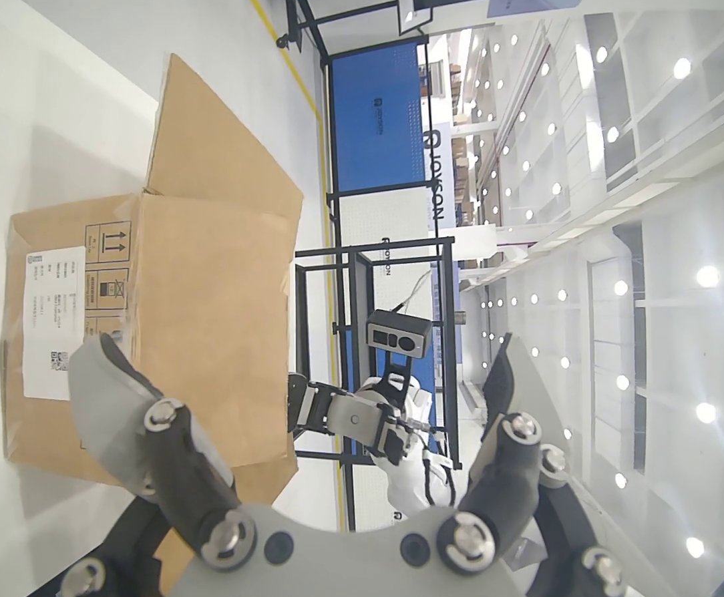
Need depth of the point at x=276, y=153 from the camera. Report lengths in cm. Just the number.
230.6
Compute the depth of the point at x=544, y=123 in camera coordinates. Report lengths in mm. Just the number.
5003
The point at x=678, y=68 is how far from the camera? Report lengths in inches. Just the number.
133.6
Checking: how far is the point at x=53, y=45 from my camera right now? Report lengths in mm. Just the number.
315
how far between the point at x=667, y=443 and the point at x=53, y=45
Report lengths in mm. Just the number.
6032
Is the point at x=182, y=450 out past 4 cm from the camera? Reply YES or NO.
YES.
